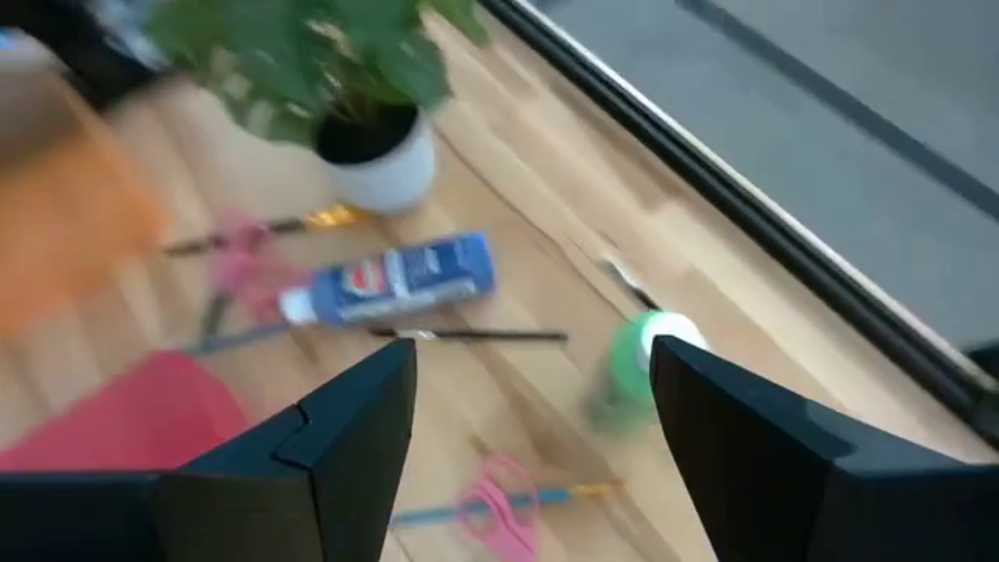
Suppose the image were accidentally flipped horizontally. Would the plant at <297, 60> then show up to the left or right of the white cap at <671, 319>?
right
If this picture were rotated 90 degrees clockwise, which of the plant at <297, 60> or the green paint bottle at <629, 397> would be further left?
the green paint bottle
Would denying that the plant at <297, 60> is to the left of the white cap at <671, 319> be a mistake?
yes
